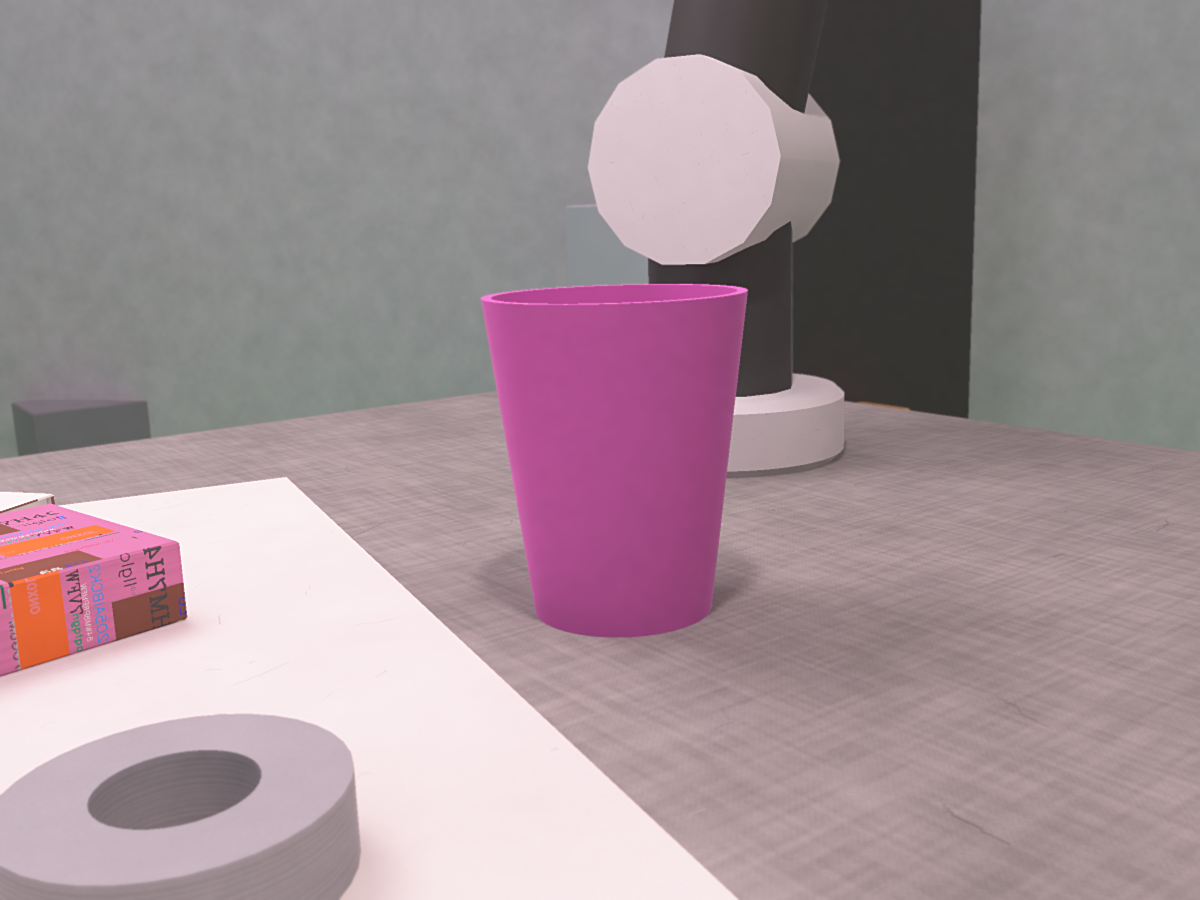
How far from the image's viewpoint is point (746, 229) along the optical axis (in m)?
0.53

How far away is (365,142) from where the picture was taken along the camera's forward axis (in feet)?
9.10

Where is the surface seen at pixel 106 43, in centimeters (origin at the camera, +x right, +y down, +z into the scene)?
(-121.0, -99.7, 287.0)

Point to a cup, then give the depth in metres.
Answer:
(618, 446), 0.334 metres

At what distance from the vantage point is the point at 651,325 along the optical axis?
0.32 meters

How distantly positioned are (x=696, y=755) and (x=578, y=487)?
9.3 cm

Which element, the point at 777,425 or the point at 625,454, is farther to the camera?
the point at 777,425

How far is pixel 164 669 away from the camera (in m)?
0.34

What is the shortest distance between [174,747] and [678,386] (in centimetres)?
16.3

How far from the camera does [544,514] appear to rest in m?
0.35

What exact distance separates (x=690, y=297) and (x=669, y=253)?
166 millimetres

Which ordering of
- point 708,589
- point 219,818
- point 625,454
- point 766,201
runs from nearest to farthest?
1. point 219,818
2. point 625,454
3. point 708,589
4. point 766,201

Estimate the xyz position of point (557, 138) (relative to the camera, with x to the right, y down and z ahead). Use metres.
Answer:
(-0.097, -0.710, 2.668)

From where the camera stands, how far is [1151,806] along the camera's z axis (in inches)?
9.68

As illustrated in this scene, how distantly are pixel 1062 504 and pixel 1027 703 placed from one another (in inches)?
8.34

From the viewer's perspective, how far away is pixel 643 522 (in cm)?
34.2

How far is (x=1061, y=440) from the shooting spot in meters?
0.61

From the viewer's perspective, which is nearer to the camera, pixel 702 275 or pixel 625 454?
pixel 625 454
